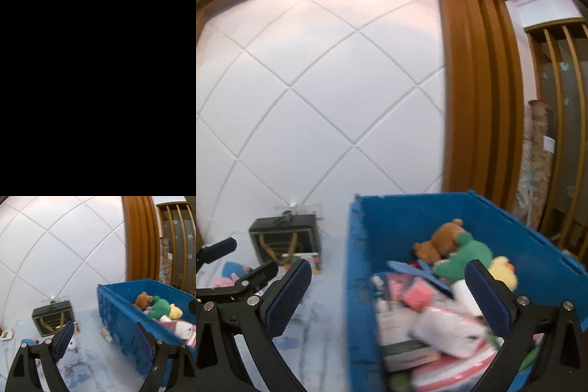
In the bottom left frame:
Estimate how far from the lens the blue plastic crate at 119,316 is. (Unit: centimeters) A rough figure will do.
32 cm

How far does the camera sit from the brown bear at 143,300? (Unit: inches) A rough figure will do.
21 in

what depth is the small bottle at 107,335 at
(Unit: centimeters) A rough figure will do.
49 cm

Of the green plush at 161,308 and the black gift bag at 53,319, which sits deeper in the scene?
the black gift bag

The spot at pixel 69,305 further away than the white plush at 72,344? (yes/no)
yes

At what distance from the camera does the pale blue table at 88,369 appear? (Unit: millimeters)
326 mm

